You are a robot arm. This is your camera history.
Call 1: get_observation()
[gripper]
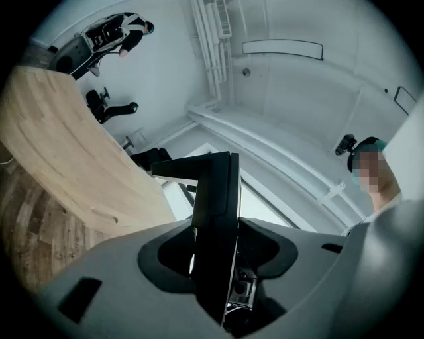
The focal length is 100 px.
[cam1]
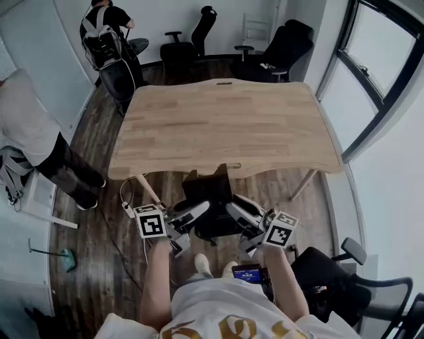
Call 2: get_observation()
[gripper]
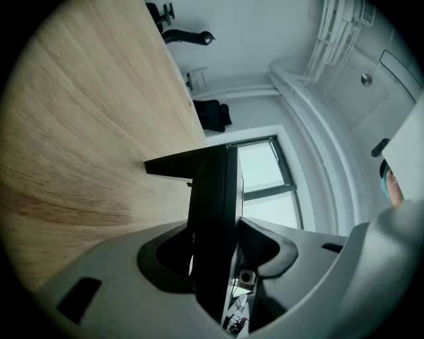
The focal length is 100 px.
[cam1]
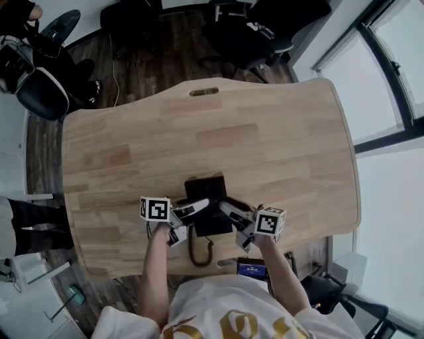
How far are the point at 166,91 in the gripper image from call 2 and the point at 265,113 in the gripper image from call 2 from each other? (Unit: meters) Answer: 1.78 meters
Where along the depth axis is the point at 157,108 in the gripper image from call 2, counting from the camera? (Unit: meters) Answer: 0.14 meters
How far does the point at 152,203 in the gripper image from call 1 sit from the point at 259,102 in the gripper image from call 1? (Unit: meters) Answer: 2.75 meters
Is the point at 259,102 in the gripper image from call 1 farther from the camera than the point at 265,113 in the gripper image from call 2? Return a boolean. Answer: true
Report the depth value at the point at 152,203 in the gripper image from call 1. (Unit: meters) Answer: 0.70 meters
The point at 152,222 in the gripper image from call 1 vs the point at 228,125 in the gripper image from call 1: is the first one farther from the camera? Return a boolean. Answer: false
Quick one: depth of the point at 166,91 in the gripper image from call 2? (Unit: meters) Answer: 0.18 meters
